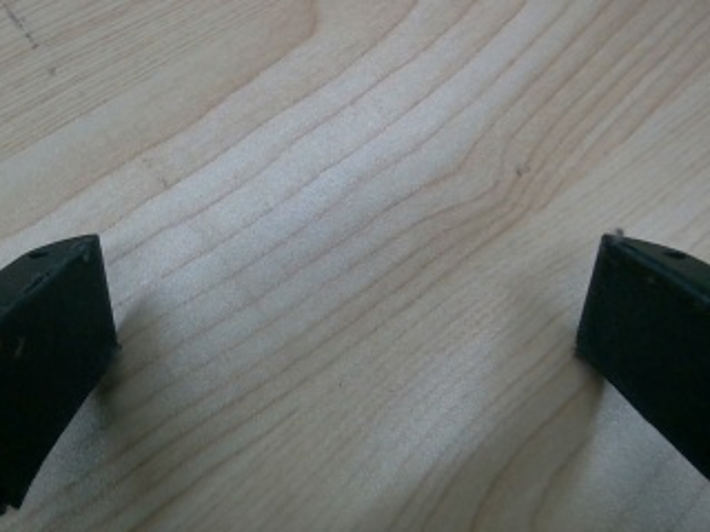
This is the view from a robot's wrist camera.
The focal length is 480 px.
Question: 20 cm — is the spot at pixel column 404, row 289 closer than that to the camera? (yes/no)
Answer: yes

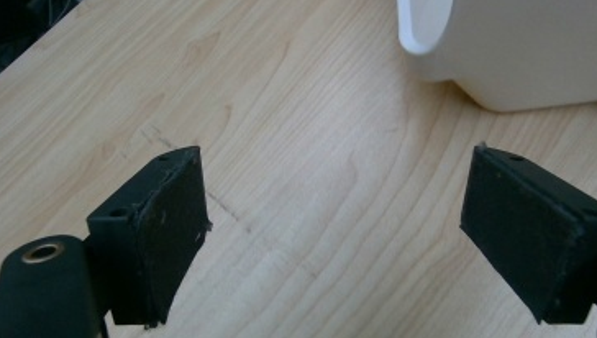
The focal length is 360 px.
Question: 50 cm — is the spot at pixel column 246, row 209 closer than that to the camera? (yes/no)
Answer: yes

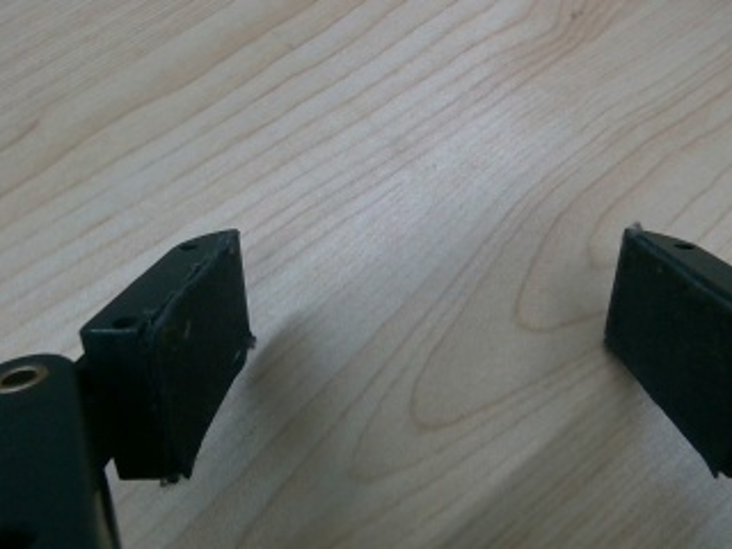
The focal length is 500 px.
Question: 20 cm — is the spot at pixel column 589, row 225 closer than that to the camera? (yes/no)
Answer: yes

